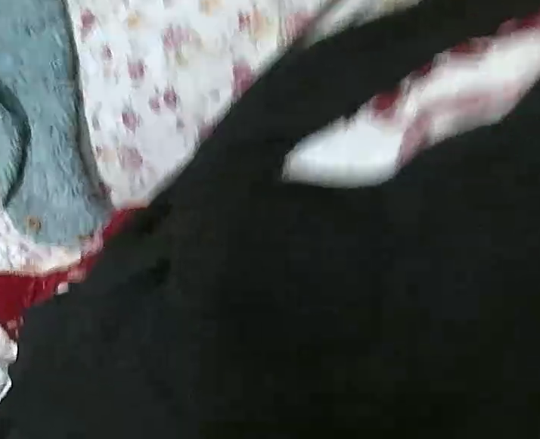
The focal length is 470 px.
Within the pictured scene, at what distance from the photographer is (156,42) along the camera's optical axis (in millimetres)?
472

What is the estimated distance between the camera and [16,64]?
22.39 inches

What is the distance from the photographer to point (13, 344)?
66.4 cm

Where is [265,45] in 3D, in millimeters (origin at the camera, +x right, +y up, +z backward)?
(-3, 163, -413)

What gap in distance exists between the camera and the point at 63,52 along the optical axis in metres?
0.53

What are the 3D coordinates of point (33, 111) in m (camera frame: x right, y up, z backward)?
(-0.312, 0.170, -0.579)

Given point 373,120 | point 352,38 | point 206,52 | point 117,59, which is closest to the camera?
point 373,120

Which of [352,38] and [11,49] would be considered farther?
[11,49]

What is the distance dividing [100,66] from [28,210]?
27.8 centimetres

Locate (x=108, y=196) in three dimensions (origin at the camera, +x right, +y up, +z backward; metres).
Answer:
(-0.209, 0.039, -0.597)

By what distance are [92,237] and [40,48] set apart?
0.28 meters

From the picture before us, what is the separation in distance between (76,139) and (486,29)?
482mm

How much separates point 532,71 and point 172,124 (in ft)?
1.25

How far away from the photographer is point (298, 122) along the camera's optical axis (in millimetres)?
286

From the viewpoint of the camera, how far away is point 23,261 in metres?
0.77

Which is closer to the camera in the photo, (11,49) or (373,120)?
(373,120)

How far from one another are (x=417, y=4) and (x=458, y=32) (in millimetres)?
63

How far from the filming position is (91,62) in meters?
0.53

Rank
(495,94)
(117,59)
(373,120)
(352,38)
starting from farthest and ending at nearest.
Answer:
(117,59) > (352,38) > (373,120) > (495,94)

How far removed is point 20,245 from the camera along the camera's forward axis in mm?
764

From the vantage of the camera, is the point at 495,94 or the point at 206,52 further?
the point at 206,52

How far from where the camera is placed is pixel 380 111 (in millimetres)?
267

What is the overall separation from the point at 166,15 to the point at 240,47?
9.9cm
